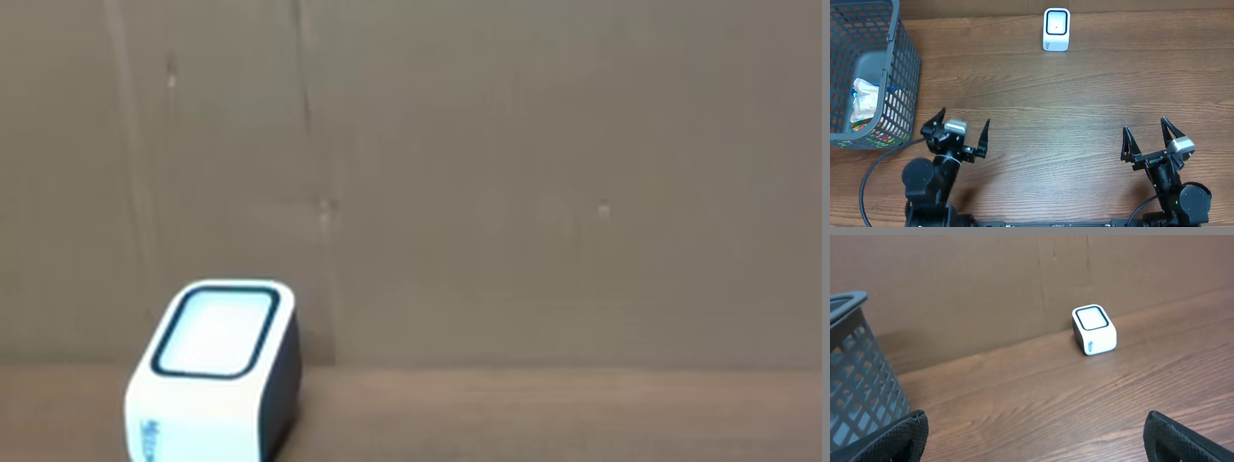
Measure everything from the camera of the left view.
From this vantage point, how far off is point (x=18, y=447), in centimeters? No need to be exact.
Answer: Looks like 60 centimeters.
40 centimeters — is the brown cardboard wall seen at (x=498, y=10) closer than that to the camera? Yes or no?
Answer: No.
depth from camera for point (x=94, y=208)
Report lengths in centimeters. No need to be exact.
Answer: I'd say 68 centimeters.
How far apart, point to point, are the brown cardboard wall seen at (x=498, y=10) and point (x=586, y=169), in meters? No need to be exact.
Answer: Roughly 0.12 meters in a straight line.
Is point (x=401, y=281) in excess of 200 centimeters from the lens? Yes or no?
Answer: No.
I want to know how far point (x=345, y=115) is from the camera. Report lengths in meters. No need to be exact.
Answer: I'd say 0.63 meters.
